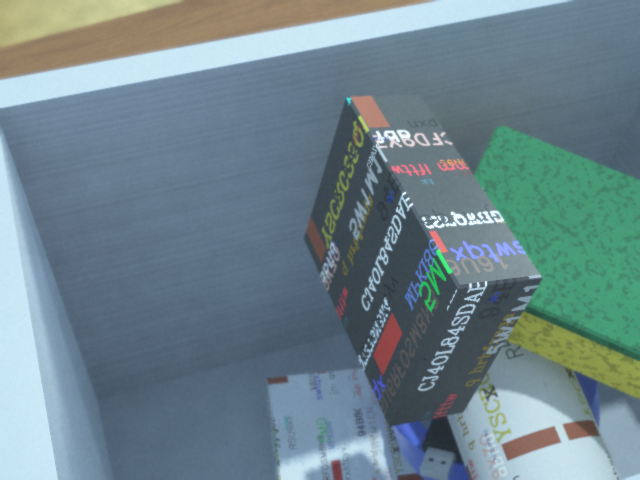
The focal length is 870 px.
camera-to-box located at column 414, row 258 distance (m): 0.26
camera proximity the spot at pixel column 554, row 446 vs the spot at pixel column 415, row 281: spot at pixel column 415, row 281
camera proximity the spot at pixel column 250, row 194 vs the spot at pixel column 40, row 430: spot at pixel column 40, row 430
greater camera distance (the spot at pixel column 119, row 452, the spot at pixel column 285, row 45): spot at pixel column 119, row 452
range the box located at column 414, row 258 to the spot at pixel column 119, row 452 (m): 0.25
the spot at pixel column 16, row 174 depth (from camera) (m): 0.30
